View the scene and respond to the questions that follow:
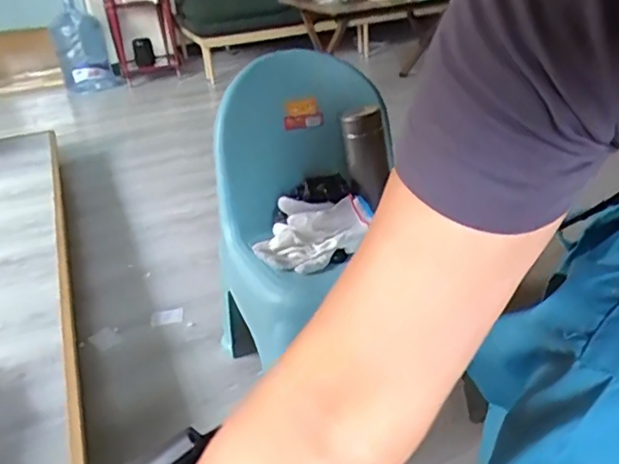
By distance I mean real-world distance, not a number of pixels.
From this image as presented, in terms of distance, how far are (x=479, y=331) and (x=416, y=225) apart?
64 millimetres

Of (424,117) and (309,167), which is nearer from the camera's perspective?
(424,117)

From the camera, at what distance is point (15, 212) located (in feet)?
4.437

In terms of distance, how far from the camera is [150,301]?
1.279m

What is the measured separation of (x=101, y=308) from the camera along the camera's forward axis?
122.1 centimetres

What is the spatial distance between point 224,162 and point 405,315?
2.171 feet

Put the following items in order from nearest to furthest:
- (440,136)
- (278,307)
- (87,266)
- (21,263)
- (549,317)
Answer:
(440,136), (549,317), (278,307), (21,263), (87,266)

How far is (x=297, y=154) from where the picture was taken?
978 mm

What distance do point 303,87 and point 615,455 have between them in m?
0.792

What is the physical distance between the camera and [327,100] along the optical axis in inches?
39.19

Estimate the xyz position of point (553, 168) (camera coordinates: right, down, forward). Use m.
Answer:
(0.101, -0.026, 0.245)

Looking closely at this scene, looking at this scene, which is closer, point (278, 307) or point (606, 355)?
point (606, 355)

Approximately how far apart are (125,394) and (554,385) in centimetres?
85.8

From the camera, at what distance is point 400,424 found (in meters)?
0.297

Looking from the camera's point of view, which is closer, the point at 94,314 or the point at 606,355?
the point at 606,355

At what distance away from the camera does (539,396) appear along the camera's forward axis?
337 mm

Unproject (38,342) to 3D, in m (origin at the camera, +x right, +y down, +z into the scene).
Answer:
(-0.446, 0.182, 0.971)

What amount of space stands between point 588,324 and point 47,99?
245.9 cm

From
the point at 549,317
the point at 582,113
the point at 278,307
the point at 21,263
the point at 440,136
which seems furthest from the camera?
the point at 21,263

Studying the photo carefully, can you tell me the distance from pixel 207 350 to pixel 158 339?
10.7cm

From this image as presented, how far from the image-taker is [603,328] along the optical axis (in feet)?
1.074

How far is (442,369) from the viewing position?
0.294m

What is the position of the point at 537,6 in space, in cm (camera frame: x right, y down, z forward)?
(8.3, -8.2, 21.4)
